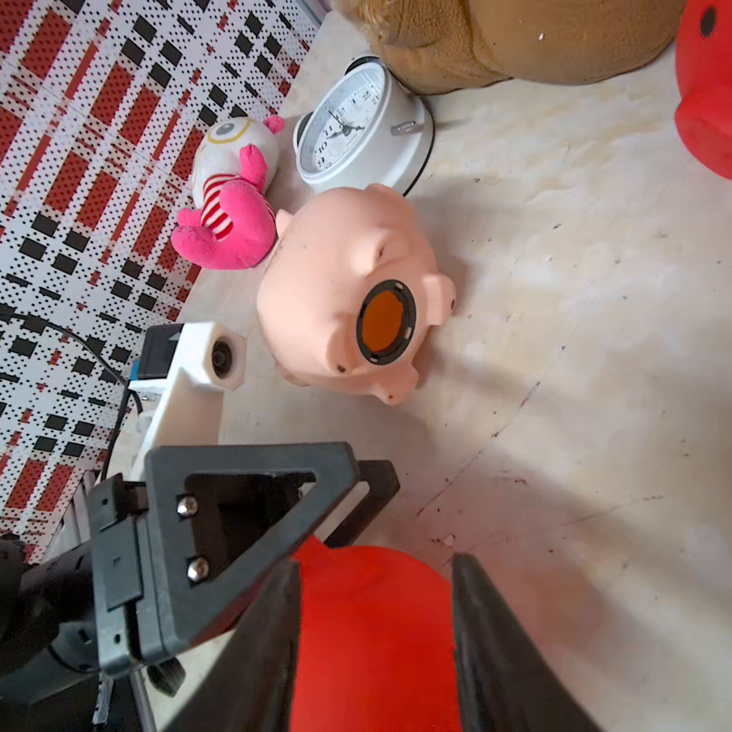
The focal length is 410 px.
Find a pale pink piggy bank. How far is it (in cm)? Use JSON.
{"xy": [352, 296], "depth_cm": 20.9}
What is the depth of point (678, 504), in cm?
16.1
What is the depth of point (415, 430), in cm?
25.2
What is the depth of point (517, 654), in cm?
6.9
